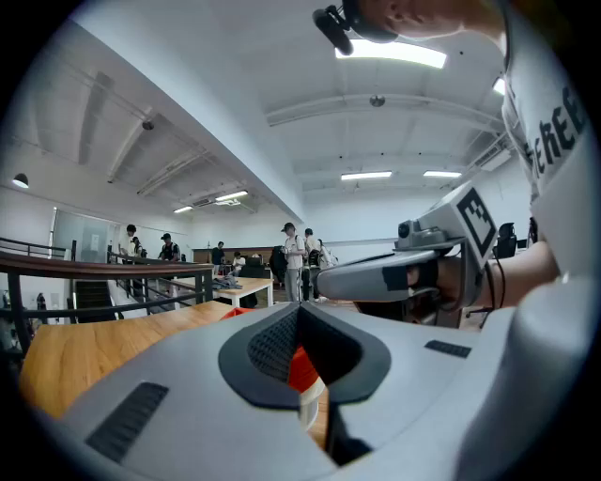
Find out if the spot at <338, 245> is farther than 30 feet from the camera no
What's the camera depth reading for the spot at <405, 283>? 0.3 feet
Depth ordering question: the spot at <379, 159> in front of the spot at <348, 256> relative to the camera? yes
